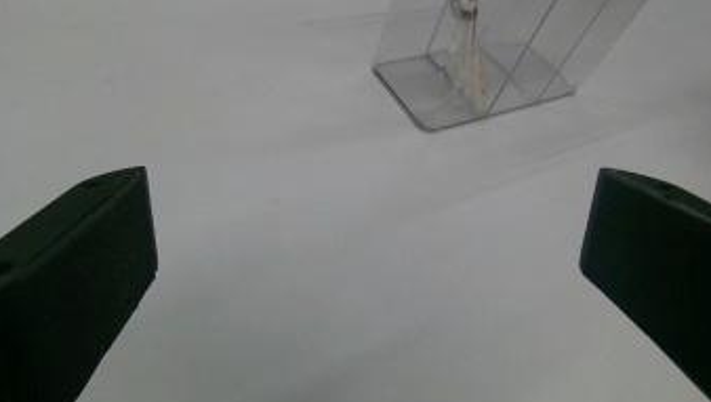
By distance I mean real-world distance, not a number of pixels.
Distance, the spot at [228, 78] to the spot at [74, 26]? A rough figure will do.

9cm

Camera-to-spot at [314, 62] range? A rough figure will do.

26cm

Any box in view? (yes/no)

yes

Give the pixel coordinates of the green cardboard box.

not found

